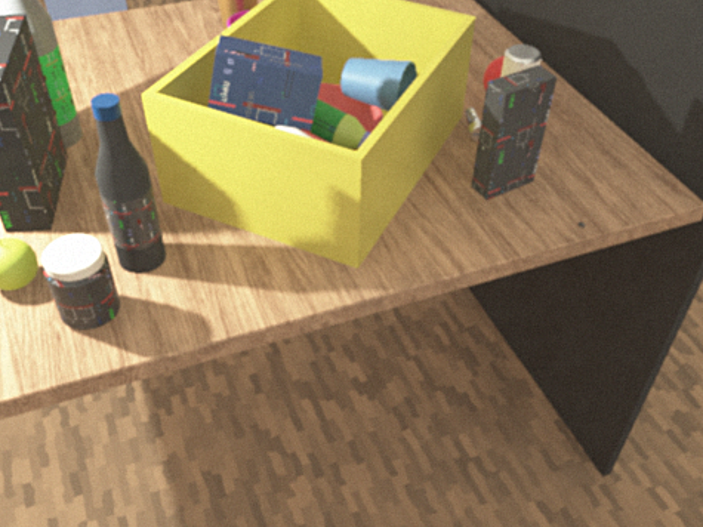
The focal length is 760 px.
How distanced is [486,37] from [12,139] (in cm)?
88.5

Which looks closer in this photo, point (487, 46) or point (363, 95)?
point (363, 95)

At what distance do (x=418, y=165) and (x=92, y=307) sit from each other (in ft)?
1.60

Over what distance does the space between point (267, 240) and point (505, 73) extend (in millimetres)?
443

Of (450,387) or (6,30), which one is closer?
(6,30)

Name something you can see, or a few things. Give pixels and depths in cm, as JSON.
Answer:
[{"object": "box", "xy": [512, 131], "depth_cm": 102.2}, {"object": "cup", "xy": [378, 80], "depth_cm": 111.2}, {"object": "bottle", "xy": [126, 191], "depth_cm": 88.1}]

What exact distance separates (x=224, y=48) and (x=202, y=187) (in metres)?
0.18

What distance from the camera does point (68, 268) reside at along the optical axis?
83.5cm

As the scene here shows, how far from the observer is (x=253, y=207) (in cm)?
99.6

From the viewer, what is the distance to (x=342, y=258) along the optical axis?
982 mm

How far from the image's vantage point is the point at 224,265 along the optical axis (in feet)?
3.22

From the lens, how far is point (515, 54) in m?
1.12

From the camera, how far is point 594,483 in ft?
5.20

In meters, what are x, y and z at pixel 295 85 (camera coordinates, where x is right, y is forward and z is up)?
(-0.071, 0.970, 0.225)

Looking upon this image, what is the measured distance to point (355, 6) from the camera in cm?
119.4

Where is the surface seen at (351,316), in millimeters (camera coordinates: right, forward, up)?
(0, 949, -65)

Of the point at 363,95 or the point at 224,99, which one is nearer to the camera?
the point at 224,99

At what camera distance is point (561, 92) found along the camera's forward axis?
51.46 inches
